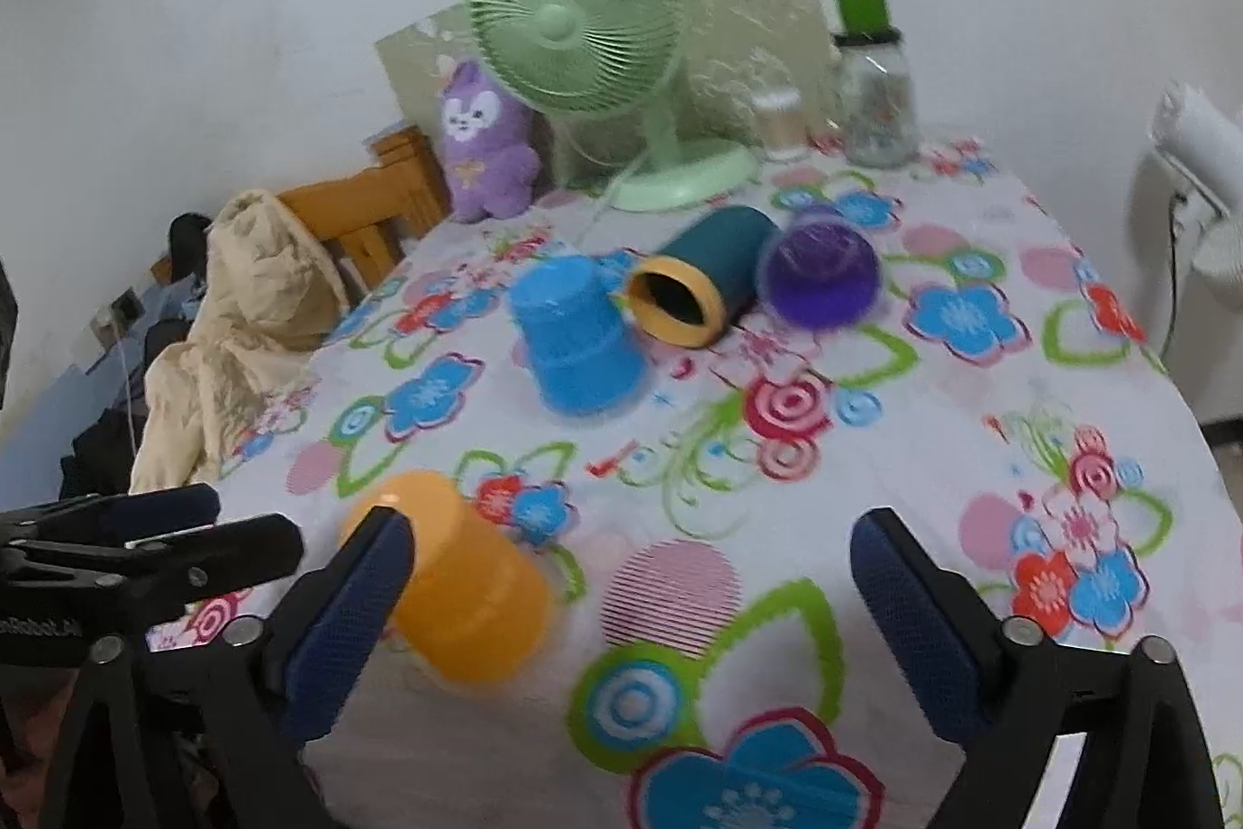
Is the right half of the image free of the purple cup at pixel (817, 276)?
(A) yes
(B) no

B

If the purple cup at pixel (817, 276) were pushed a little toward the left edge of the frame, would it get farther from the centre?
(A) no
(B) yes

A

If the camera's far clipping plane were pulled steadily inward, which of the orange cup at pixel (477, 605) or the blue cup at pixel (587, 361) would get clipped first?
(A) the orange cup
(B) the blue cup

B

